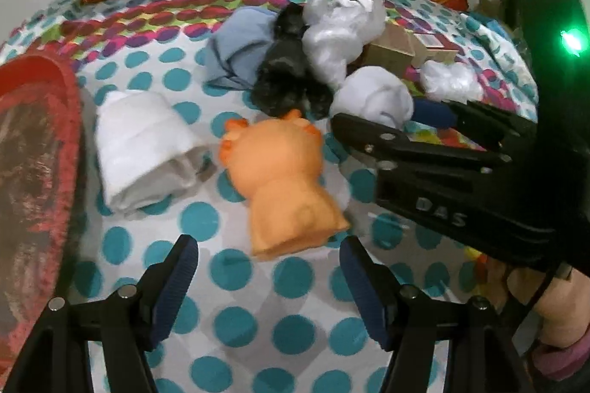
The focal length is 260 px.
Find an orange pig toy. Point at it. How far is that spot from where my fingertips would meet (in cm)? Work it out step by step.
Where the fingertips would meet: pixel (267, 236), depth ≈ 13.1 cm
Orange pig toy: pixel (271, 159), depth ≈ 12.6 cm
Ahead = object depth - fingertip depth = 12.6 - 13.1 = -0.5 cm
Right of the fingertips ≈ 0.2 cm
Down from the fingertips ≈ -3.9 cm
Total distance = √(ahead² + right² + down²) = √((-0.5)² + 0.2² + (-3.9)²) = 3.9 cm
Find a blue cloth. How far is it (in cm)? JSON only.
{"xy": [235, 51], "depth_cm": 17.2}
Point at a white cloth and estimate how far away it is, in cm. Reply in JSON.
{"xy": [149, 153], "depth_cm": 11.9}
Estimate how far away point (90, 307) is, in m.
0.065
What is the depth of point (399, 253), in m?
0.148
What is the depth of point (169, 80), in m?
0.197
